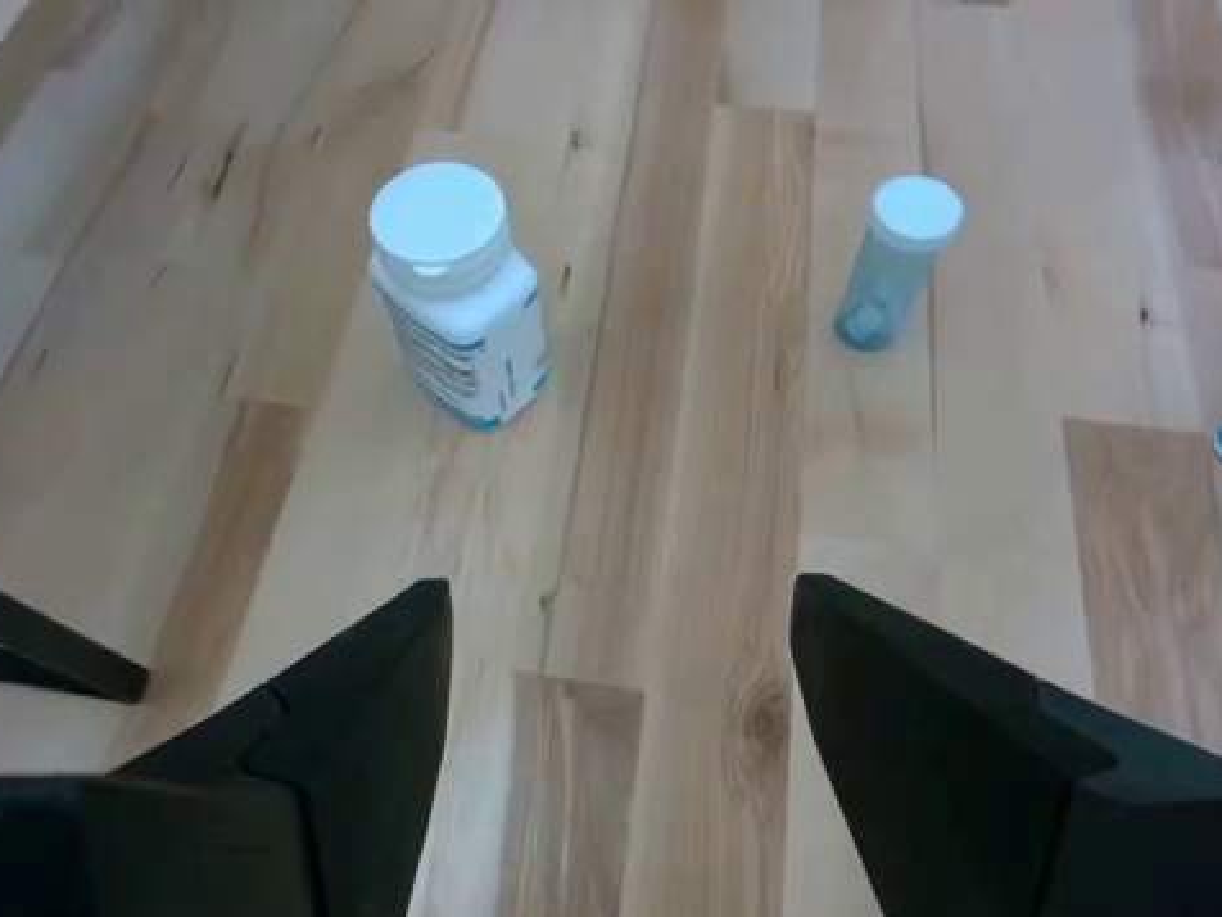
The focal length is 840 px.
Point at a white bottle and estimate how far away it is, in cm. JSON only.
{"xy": [453, 278], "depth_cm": 23.3}
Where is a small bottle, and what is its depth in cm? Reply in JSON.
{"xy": [915, 219], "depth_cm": 25.1}
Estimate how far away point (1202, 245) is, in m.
0.315
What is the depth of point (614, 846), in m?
0.233
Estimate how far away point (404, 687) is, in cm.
8.1
